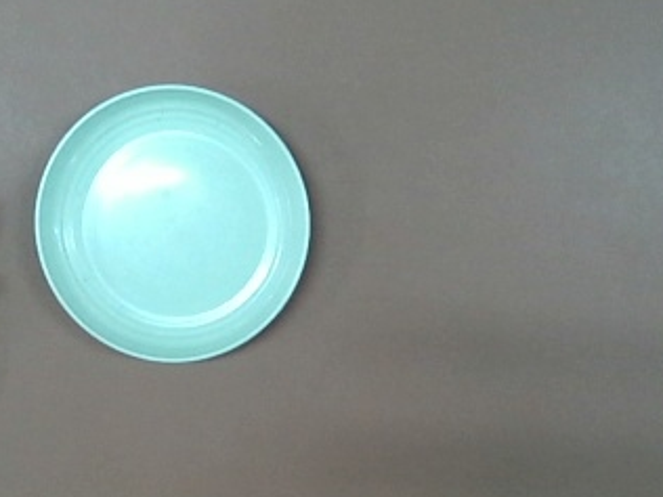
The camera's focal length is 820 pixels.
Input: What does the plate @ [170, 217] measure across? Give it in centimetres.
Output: Approximately 19.7 centimetres.
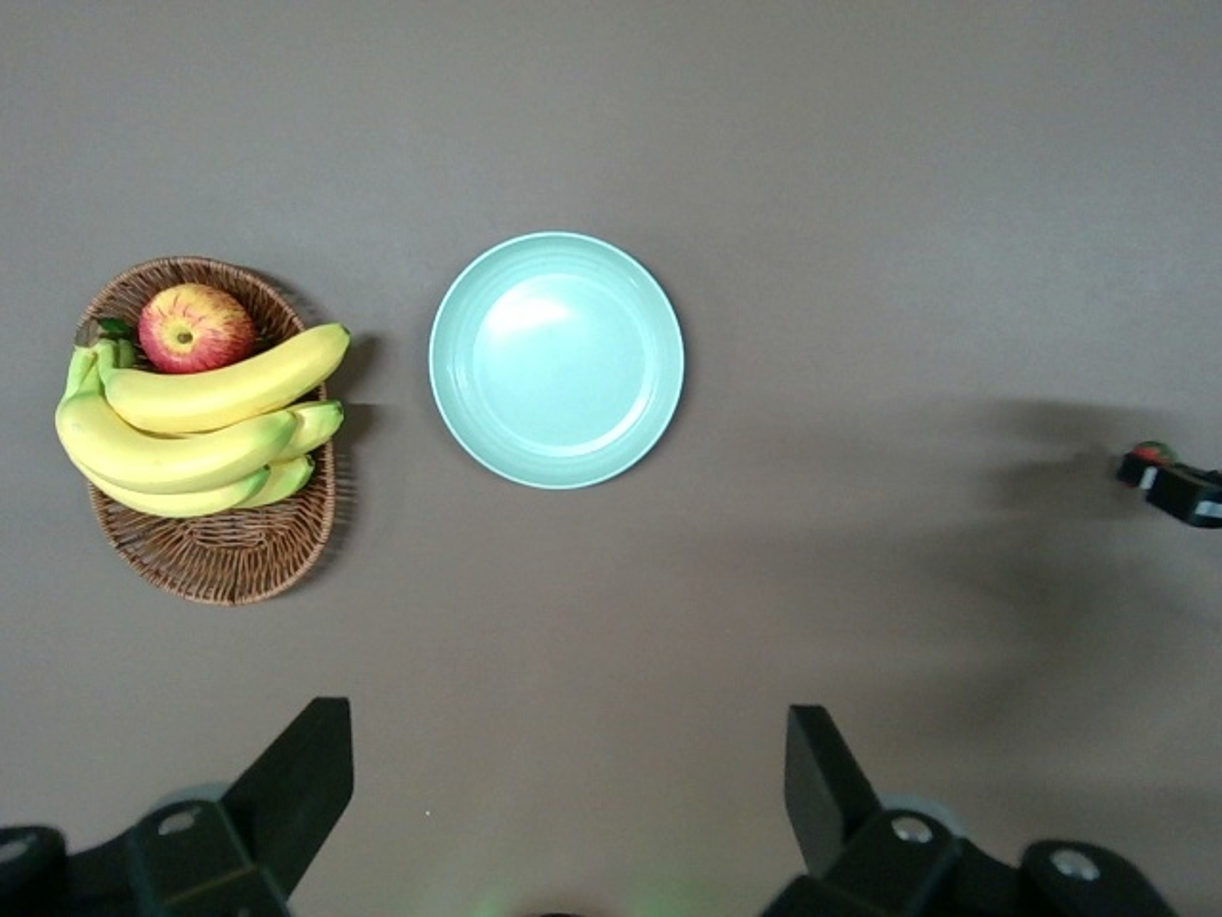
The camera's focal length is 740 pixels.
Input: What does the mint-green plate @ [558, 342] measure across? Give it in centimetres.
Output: Approximately 19.6 centimetres.
